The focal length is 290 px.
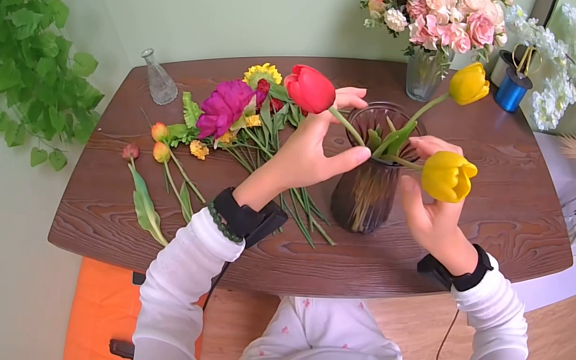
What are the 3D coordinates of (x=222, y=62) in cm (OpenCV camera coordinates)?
(-18.1, -31.9, 72.9)

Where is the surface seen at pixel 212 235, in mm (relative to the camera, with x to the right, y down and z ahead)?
(-83, 62, 309)

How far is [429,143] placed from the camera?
239mm

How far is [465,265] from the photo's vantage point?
0.279 metres

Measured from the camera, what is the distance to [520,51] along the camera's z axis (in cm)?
56.1

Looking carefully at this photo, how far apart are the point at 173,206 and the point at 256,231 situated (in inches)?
9.38

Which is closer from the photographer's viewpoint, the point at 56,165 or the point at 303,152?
the point at 303,152

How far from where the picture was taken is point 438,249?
277mm

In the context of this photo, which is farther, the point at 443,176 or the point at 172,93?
the point at 172,93

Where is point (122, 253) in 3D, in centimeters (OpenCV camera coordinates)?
(-31.0, 14.3, 46.5)

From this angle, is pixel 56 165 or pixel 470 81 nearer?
pixel 470 81

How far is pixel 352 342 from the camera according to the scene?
0.507 metres

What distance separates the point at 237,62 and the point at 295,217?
0.473 meters

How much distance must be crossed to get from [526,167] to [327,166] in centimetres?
57.5

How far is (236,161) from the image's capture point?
1.813ft

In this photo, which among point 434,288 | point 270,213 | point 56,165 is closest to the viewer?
point 270,213

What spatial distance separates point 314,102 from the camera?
0.796ft

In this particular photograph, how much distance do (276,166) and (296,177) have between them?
3.0cm

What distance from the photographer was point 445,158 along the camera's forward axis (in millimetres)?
186

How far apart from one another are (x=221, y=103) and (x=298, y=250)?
28.9 cm

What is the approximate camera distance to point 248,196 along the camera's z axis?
314 mm

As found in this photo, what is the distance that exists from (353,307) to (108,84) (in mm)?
1008

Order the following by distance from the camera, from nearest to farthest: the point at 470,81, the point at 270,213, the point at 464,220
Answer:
1. the point at 470,81
2. the point at 270,213
3. the point at 464,220
